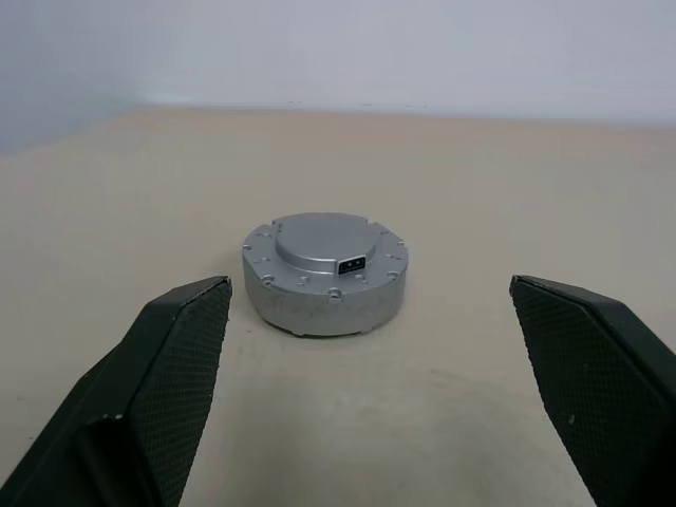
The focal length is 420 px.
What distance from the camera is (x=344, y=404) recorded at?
17.7 cm

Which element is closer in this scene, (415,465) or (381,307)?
(415,465)

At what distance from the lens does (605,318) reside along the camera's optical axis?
7.0 centimetres

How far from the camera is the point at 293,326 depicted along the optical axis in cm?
21.0

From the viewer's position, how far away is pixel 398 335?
218 mm

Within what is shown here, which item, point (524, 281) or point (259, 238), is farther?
point (259, 238)

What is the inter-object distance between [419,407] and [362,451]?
3.2 centimetres

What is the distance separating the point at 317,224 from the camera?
24.3cm

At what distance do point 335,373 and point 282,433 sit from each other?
0.134ft

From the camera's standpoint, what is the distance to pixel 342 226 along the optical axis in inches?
9.50

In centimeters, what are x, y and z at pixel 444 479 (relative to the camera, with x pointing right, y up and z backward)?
(3.5, -7.6, -13.7)

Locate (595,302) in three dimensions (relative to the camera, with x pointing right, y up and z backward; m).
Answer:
(0.046, -0.009, -0.074)

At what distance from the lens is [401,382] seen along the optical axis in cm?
18.8

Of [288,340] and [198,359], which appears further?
[288,340]

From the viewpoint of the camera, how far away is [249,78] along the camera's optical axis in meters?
0.648

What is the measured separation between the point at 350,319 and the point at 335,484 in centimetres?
8.0

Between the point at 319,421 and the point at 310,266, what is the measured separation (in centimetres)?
7.5

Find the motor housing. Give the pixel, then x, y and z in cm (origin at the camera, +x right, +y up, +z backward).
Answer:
[325,273], at (-0.6, -1.0, -21.0)
